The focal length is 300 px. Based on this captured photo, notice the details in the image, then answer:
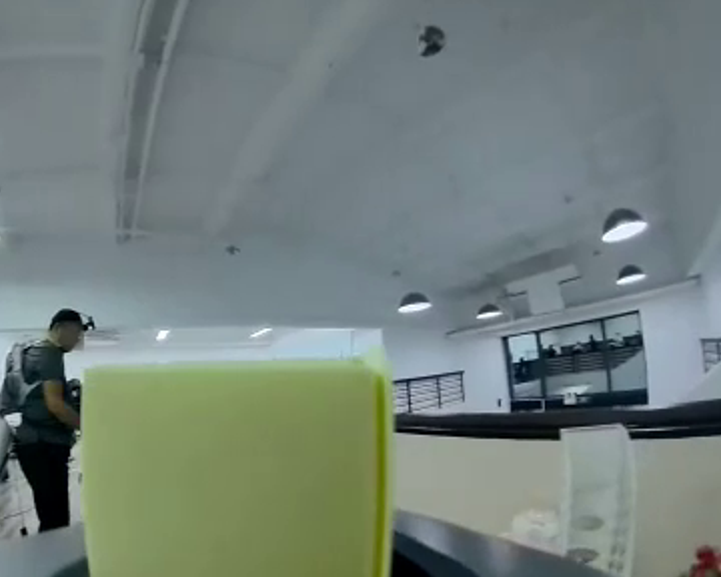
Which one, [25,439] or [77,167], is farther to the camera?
[77,167]

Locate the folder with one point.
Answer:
(231, 507)

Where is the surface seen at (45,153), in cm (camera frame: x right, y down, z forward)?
(-264.7, -143.4, 175.4)

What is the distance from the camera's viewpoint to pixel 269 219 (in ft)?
13.592

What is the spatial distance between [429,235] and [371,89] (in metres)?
2.863

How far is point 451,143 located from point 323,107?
4.862ft

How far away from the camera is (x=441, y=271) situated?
6315 mm

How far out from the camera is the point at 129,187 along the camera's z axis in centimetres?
265.4

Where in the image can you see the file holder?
[599, 499]

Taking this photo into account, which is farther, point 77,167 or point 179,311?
point 179,311

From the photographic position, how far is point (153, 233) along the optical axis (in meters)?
3.441

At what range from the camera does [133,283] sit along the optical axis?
335.3cm

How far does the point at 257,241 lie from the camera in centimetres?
472.0

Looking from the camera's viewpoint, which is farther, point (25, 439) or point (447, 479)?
point (25, 439)

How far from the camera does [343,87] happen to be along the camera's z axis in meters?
2.502

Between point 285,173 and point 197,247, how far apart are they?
181.5 centimetres

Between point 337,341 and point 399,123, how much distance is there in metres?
4.298

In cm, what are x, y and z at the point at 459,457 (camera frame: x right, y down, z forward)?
(23.9, 36.2, 62.0)

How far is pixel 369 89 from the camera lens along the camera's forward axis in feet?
8.426
